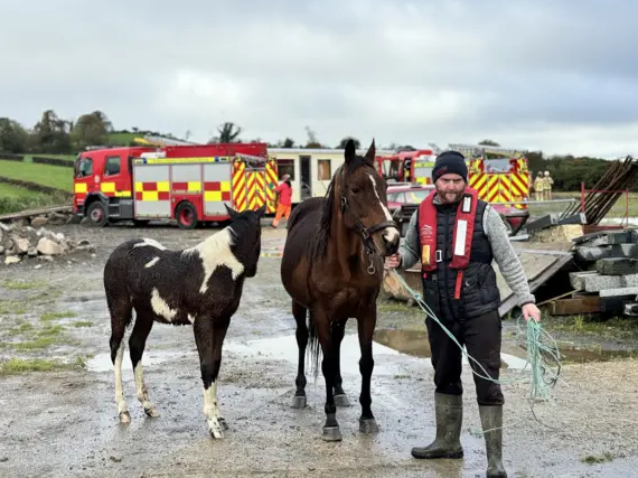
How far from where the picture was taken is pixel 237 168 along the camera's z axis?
24.8 meters

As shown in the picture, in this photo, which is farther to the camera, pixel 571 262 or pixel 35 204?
pixel 35 204

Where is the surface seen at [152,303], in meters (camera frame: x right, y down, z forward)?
(-1.25, 0.49, 5.59)

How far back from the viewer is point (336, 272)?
17.2 feet

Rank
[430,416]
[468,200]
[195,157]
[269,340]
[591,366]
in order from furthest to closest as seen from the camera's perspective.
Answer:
[195,157], [269,340], [591,366], [430,416], [468,200]

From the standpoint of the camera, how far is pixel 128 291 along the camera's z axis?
580 centimetres

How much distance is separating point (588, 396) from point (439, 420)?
1804 millimetres

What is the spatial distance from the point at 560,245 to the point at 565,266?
3.71ft

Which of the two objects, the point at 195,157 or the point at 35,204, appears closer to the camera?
the point at 195,157

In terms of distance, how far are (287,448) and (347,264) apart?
131cm

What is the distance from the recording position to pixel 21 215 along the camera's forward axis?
26414 millimetres

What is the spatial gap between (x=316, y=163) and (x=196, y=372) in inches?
918

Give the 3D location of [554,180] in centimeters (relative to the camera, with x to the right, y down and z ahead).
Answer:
(1485, -367, 4658)

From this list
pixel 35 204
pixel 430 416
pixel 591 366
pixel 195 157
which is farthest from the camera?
pixel 35 204

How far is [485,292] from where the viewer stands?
435cm

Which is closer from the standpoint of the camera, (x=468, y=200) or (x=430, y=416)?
(x=468, y=200)

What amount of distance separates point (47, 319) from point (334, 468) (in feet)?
22.1

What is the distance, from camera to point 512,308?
9.30 m

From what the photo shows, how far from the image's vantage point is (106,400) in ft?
20.5

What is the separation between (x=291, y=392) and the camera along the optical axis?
6486 millimetres

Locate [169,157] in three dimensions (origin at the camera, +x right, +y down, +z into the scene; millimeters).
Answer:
(-5243, -2868, 26009)

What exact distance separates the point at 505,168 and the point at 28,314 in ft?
65.8

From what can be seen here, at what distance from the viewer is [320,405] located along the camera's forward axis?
20.0 ft
